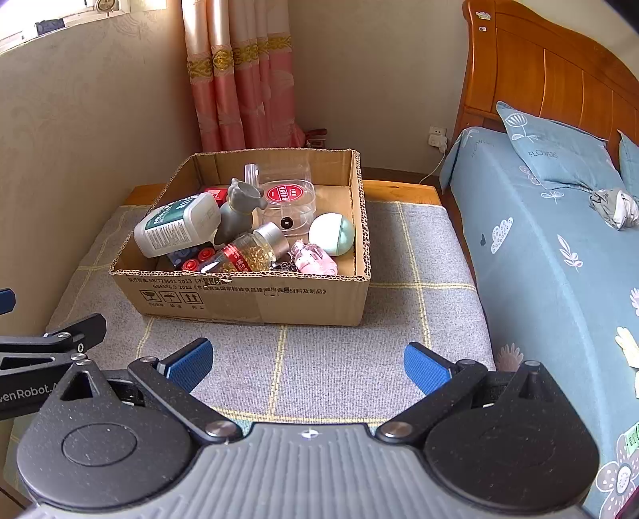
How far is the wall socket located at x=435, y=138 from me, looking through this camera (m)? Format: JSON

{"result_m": 1.218}

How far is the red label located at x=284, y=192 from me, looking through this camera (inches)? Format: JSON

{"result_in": 13.9}

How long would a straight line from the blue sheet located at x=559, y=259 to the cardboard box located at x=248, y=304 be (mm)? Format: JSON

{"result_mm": 669}

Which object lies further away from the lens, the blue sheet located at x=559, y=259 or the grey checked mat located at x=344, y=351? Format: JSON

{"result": "blue sheet"}

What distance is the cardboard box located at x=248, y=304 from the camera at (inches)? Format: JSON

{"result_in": 10.6}

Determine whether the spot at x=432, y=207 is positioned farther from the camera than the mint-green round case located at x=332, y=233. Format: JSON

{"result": true}

